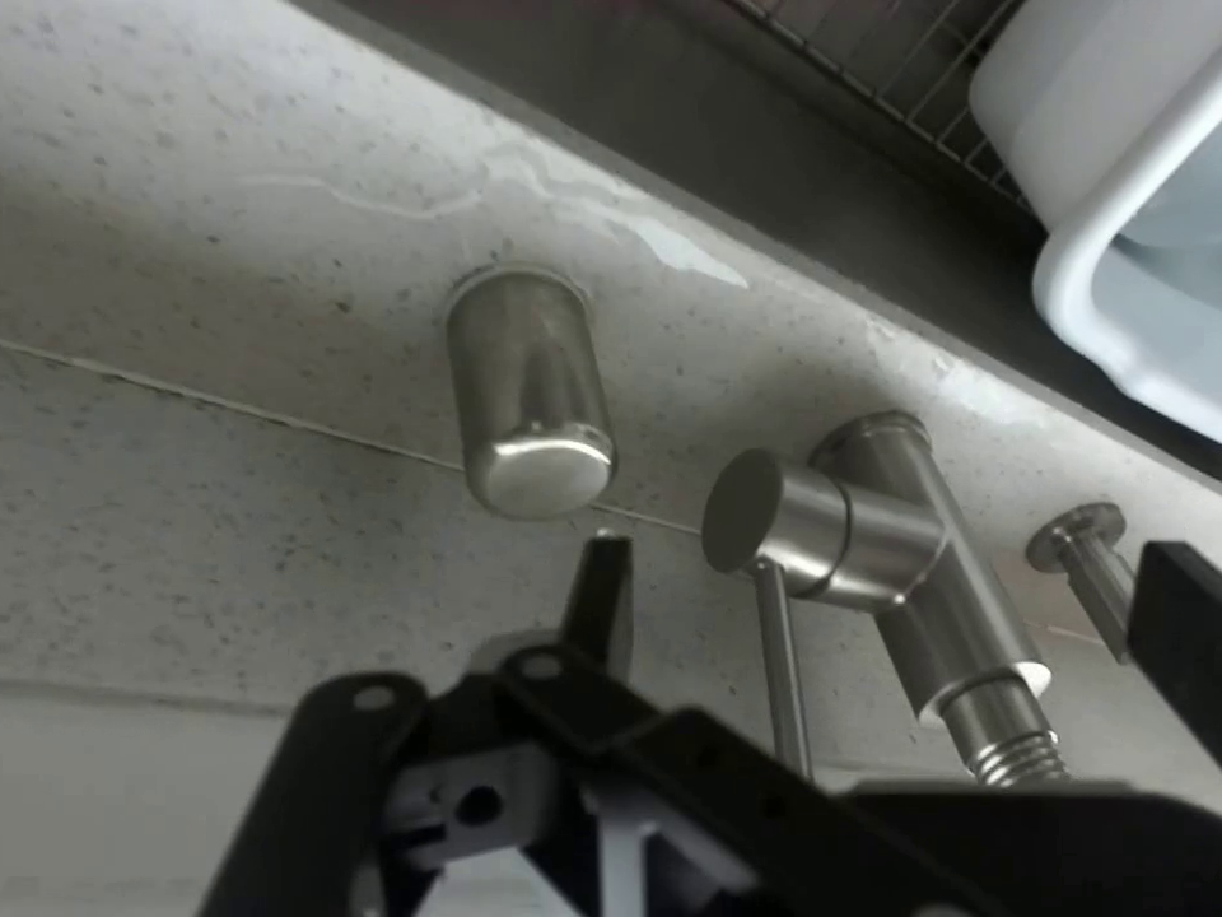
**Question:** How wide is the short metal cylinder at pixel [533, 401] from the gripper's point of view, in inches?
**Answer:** Close to 1.6 in.

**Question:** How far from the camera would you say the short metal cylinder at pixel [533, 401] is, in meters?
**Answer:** About 0.251 m from the camera.

